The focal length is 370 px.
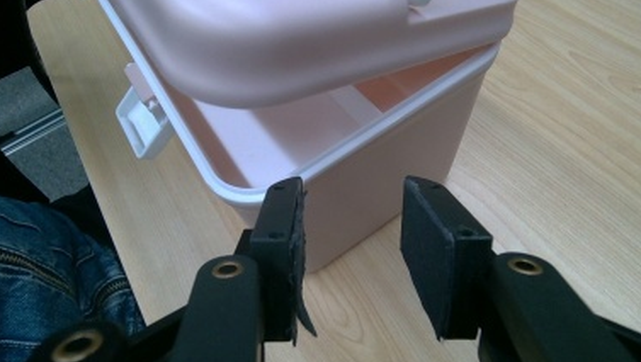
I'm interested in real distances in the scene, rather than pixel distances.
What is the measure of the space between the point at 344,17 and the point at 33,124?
1.70 metres

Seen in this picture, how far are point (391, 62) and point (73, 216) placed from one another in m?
0.35

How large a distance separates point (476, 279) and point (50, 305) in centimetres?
28.9

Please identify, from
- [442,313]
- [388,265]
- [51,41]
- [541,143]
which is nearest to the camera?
[442,313]

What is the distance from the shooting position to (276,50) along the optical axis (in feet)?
0.37

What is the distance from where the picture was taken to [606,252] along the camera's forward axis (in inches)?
9.52

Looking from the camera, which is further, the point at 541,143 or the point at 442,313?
the point at 541,143

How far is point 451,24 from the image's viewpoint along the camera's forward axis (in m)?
0.14

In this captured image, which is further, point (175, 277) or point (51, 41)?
point (51, 41)

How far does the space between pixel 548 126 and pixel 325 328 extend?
23.3cm

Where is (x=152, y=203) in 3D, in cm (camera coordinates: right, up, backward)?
(-14.0, -1.8, -30.8)

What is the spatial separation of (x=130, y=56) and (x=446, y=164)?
0.35 metres

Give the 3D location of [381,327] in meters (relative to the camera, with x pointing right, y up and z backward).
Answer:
(0.040, -0.095, -0.238)

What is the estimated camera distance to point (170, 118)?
0.558 feet

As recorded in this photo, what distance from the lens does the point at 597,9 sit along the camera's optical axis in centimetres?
34.6

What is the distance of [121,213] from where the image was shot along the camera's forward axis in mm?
307

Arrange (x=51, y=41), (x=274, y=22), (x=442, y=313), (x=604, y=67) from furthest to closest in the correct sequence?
(x=51, y=41)
(x=604, y=67)
(x=274, y=22)
(x=442, y=313)

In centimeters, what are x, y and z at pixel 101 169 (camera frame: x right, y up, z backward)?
(-19.8, 1.1, -33.3)

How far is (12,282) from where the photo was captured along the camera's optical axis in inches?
9.38

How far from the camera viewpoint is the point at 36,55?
425mm

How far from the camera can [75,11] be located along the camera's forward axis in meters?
0.46

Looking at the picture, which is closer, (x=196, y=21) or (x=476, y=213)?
(x=196, y=21)

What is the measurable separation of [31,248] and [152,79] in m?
0.18
